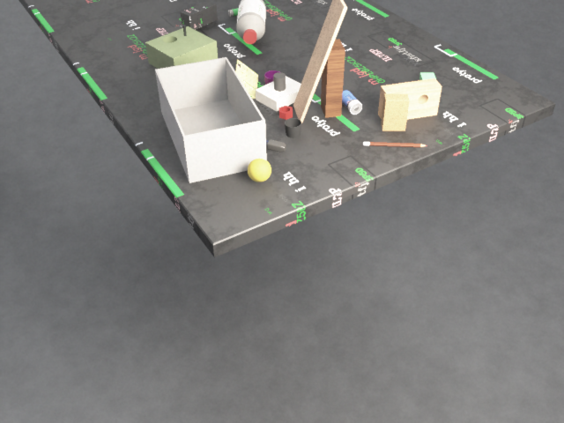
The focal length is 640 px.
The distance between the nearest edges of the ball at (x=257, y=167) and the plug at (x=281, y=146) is 2.6 inches.
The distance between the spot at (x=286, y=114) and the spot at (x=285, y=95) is 2.0 inches.
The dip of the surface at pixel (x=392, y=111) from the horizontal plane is 90°.
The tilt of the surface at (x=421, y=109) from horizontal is 90°.
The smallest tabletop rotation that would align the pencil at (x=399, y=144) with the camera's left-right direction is 4°.
